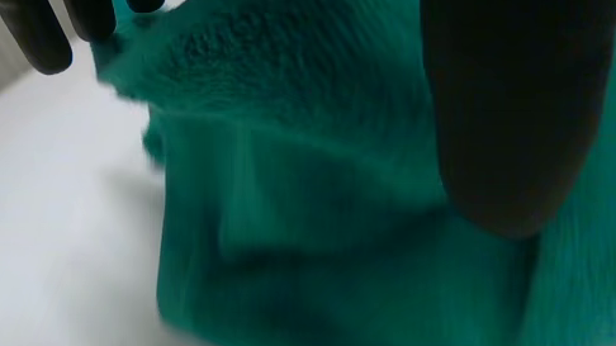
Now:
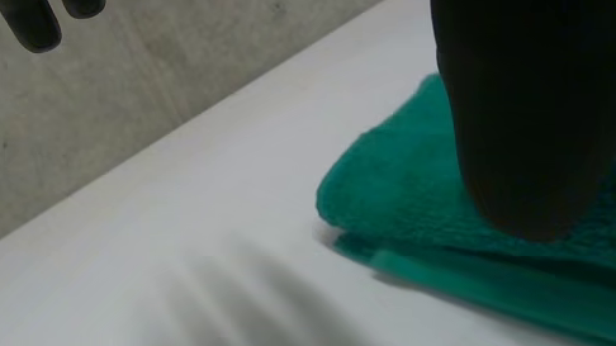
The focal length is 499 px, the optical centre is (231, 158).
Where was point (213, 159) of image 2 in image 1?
[61, 108]
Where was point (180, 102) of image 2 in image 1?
[19, 51]
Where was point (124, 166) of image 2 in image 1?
out of view
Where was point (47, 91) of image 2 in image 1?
out of view
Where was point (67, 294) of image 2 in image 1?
out of view
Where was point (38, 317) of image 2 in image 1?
out of view
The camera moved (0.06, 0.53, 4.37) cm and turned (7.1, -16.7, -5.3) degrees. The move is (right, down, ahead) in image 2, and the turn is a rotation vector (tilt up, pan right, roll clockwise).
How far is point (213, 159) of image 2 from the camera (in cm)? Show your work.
Match in image 1: (61, 108)
Lens distortion: small
Without the rotation = (61, 108) rotated by (-7.1, 16.7, 5.3) degrees = (215, 163)
Shift in y = 163 - 159 = 4 px, too small to triangulate
Depth ≈ 58.6 cm
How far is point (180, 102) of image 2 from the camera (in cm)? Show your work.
Match in image 1: (19, 51)
Lens distortion: small
Without the rotation = (19, 51) rotated by (-7.1, 16.7, 5.3) degrees = (185, 109)
Shift in y = 109 - 102 = 7 px, too small to triangulate
Depth ≈ 70.1 cm
